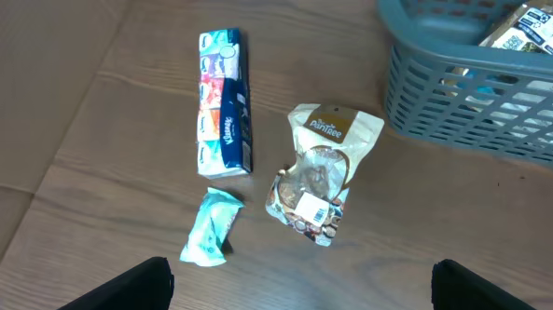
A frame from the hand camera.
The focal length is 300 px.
Is the snack pouch @ (337, 130) inside a full-height crop that spans from the image's left edge to the gripper?
=> No.
To make space for a caption beside the teal packet @ (220, 205), away from the snack pouch @ (337, 130), should the image be padded on the left or right edge?
=> Left.
